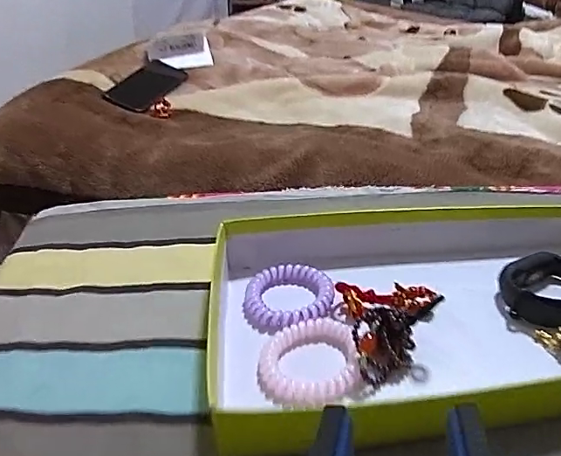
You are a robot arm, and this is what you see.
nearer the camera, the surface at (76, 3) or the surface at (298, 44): The surface at (298, 44).
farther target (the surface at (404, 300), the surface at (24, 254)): The surface at (24, 254).
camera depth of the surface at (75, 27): 66.5 inches.
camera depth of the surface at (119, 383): 10.2 inches.
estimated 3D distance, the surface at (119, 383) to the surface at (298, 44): 38.1 inches.
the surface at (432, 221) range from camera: 13.2 inches.
